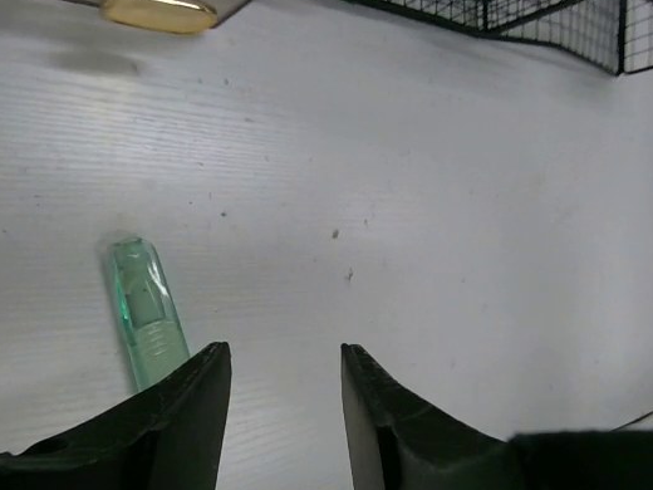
[request] Would the gold knob be cut away before the middle if you cropped the photo bit by bit from its left side?
[A] no [B] yes
[reply] [B]
[request] If the gold knob is the target, is a leftward correction in the camera view the wrong move?
[A] yes [B] no
[reply] [B]
